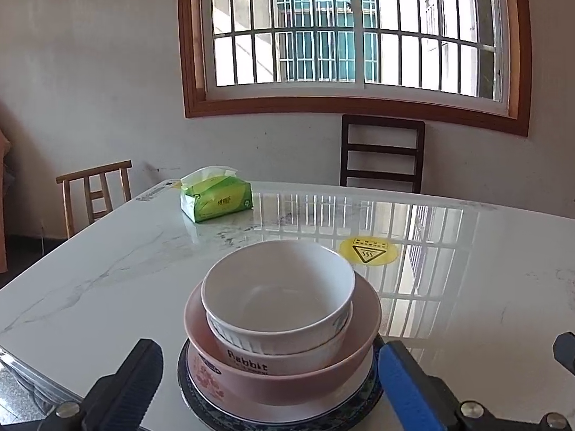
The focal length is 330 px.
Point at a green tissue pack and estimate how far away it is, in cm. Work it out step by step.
Pixel: (211, 192)
Edge pixels: (180, 200), (248, 183)
Span in pixels = sqrt((248 - 180)**2 + (200 - 183)**2) = 70 px
Actual span ~ 14.0 cm
Depth = focal length * actual span / span in pixels = 330 * 14.0 / 70 = 66.0 cm
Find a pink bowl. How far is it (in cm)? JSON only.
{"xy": [297, 389], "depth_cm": 19.3}
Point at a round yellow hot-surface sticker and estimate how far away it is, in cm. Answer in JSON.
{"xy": [359, 249], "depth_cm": 50.6}
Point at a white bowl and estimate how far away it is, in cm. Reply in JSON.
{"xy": [273, 297], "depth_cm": 25.9}
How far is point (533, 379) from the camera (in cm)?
24.3
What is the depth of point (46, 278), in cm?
46.5
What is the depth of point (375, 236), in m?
0.545
